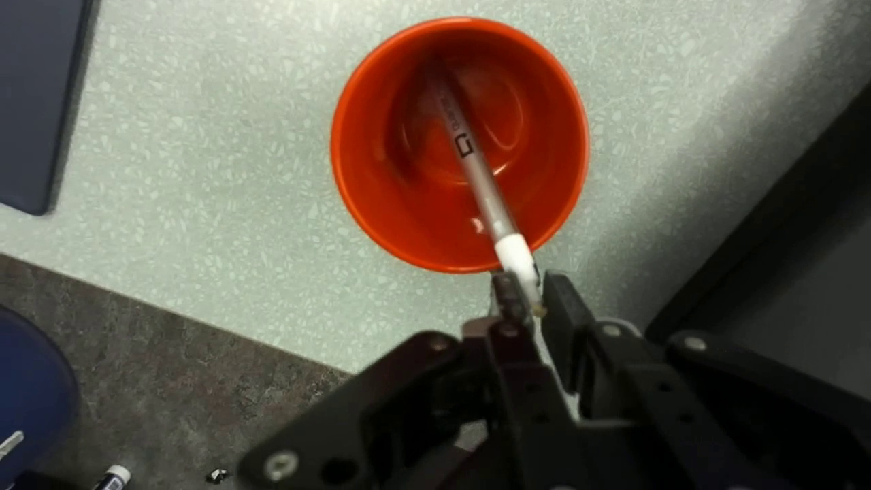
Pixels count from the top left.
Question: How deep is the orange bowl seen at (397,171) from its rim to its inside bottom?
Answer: 7.9 centimetres

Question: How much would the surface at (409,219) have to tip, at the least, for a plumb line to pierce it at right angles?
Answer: 86°

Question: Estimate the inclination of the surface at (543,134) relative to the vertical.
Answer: 8°

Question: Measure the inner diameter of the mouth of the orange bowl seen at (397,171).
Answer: 8.1 centimetres

